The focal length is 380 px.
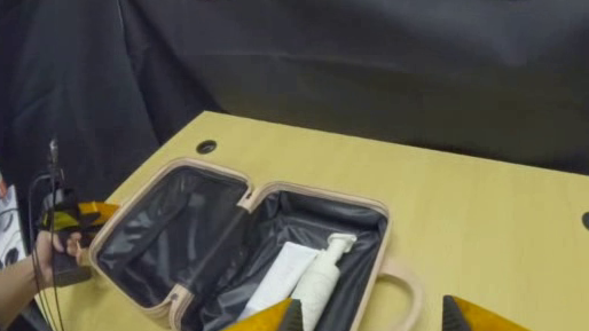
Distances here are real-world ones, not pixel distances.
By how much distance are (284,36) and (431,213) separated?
504mm

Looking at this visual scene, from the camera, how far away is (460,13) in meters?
0.585

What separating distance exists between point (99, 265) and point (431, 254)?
1.672 ft

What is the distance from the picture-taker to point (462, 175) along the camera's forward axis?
681mm

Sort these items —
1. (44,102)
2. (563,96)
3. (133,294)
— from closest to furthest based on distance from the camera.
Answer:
(133,294), (563,96), (44,102)

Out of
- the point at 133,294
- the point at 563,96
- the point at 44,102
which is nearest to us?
the point at 133,294

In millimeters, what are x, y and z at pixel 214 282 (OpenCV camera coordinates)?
(-115, 179, 491)

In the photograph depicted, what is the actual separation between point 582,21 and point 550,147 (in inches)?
12.56

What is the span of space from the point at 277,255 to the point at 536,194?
0.492m

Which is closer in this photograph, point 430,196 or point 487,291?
point 487,291

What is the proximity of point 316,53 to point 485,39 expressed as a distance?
0.341m

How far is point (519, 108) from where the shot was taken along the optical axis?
2.124ft

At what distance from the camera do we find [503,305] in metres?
0.437

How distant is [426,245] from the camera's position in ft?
1.832

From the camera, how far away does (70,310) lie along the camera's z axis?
19.49 inches

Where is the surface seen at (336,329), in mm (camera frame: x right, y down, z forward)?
(45, 230, 425)

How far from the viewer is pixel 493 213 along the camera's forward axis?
0.586 metres

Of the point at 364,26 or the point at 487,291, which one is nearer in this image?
the point at 487,291

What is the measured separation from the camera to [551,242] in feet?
1.658

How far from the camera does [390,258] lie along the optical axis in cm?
52.0

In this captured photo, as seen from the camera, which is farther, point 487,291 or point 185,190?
point 185,190

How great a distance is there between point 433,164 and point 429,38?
28.5 cm

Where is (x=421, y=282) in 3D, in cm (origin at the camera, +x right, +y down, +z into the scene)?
(18.0, 19.5, 50.4)
